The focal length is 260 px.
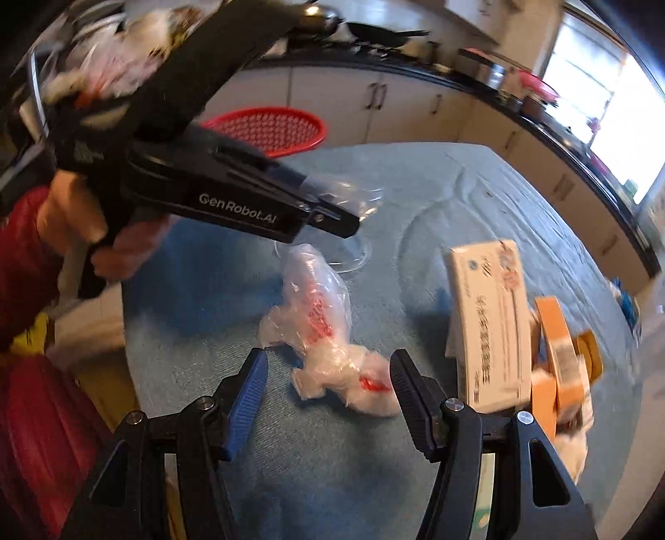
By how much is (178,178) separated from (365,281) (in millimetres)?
146

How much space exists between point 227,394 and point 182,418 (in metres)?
0.019

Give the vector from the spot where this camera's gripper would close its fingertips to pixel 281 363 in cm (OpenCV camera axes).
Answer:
(-2.9, 0.9, 1.7)

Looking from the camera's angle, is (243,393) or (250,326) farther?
(250,326)

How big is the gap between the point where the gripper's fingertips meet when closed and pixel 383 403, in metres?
0.038

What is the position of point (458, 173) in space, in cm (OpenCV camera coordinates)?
(19.4, -16.9, 31.7)

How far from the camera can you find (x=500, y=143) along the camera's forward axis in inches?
40.67

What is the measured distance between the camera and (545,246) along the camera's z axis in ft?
0.889

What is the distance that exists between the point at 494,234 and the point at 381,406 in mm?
250

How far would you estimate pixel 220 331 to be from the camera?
5.90 inches

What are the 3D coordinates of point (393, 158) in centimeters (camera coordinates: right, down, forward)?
(8.8, -17.1, 30.1)

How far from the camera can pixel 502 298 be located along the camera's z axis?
0.411ft

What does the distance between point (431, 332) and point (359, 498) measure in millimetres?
124

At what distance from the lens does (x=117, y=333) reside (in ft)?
0.442

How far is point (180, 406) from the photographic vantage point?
120mm

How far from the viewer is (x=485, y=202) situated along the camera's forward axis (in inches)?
11.38

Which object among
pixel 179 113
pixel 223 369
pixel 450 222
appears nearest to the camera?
pixel 179 113

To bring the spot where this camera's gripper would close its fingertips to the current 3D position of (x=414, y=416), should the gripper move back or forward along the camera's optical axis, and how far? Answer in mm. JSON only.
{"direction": "back", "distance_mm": 53}

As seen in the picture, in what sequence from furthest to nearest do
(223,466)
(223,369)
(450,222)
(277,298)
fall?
(450,222) > (277,298) > (223,369) > (223,466)

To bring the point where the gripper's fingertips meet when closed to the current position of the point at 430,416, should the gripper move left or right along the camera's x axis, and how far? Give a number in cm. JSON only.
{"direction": "right", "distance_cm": 3.1}

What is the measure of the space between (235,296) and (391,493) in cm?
16.2

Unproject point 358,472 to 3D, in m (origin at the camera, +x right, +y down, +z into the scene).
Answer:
(0.018, 0.106, 0.116)

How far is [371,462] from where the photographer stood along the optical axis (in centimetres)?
12.1

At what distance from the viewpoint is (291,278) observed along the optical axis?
133 millimetres

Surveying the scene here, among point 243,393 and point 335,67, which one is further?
point 335,67

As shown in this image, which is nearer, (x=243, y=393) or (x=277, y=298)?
(x=243, y=393)

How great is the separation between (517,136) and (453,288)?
4.885 ft
